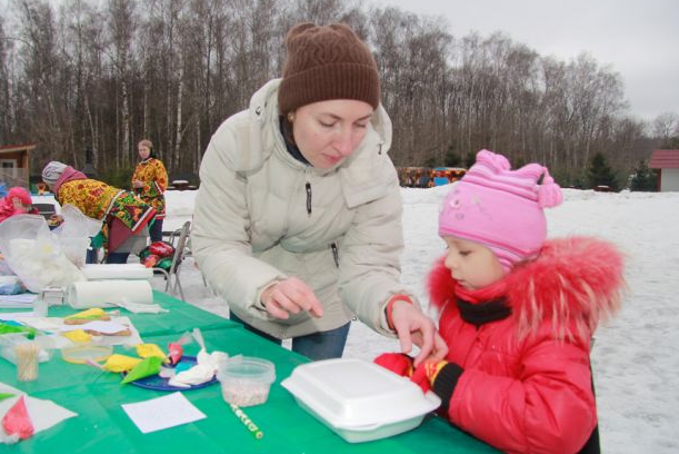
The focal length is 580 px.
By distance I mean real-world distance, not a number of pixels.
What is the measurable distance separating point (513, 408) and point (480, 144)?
39.5 meters

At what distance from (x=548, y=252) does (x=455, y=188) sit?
270mm

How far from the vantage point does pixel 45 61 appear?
2564 centimetres

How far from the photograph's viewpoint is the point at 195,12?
25403 mm

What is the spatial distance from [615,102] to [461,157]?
14.2m

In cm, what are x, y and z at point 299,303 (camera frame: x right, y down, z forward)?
(-9, 18, 136)

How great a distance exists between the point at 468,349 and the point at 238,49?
88.2ft

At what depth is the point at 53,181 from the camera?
5457mm

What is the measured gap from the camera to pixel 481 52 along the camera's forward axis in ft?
125

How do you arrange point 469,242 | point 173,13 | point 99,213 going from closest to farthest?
point 469,242 → point 99,213 → point 173,13

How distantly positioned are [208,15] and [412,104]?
45.1 feet

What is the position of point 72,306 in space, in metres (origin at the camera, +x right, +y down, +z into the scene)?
(-1.10, 0.33, 2.37)

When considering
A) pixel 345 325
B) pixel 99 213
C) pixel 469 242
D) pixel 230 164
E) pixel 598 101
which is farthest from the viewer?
pixel 598 101

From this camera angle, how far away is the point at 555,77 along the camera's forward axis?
39905 millimetres

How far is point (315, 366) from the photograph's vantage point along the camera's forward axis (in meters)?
1.32

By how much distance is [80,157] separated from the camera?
26757mm

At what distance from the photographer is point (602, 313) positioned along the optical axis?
1.22 m

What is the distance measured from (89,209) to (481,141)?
36.4m

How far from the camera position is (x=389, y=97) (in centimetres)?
3353

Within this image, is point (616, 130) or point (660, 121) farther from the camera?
point (660, 121)

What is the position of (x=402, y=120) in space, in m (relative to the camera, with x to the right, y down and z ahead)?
(3.58, -5.99, 32.53)

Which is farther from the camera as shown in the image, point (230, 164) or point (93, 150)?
point (93, 150)

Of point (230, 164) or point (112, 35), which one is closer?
point (230, 164)
